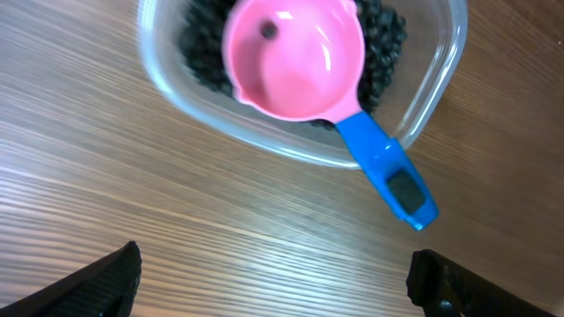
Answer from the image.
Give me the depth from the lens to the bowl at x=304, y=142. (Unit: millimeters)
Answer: 164 mm
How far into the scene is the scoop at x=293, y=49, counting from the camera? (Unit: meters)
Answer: 0.17 m
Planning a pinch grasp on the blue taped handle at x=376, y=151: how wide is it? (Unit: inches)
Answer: 1 in
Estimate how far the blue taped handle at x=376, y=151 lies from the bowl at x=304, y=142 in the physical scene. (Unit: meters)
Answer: 0.04 m
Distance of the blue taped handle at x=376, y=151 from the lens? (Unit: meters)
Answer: 0.16 m
